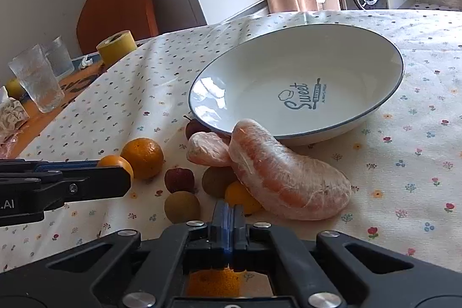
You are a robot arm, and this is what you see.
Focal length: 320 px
The object referred to as the peeled segment at (292, 185) is roughly 84 mm long.
In reality, the peeled segment at (292, 185) is 42 mm wide.
Along the camera's viewing axis, the large orange at (144, 154) is 271 mm out.
